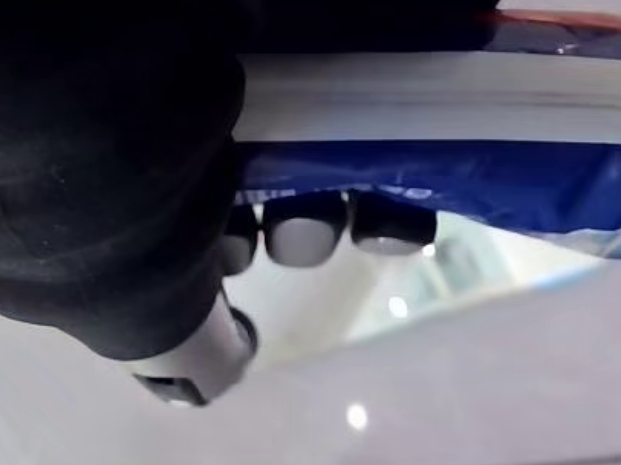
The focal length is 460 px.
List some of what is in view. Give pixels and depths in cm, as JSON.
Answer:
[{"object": "tube", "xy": [471, 147], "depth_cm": 9.5}]

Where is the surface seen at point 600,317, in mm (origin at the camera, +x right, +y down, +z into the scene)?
(271, 80, 466)

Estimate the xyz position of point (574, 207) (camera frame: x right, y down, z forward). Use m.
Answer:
(0.054, -0.005, 0.103)

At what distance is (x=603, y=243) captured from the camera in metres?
0.11

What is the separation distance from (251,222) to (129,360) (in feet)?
0.14

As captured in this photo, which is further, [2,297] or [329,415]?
[329,415]

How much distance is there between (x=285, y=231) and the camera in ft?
0.35

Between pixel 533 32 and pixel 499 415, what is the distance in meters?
0.54

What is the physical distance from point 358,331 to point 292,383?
117mm

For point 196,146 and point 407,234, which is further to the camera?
point 407,234

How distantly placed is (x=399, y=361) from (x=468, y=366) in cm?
7.3

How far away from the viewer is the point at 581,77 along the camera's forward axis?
0.309 feet

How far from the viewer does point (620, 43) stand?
0.10 meters

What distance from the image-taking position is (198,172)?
68 mm

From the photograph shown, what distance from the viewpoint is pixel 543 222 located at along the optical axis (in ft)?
0.34

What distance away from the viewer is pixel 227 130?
0.07m

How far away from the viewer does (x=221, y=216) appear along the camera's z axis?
79 mm
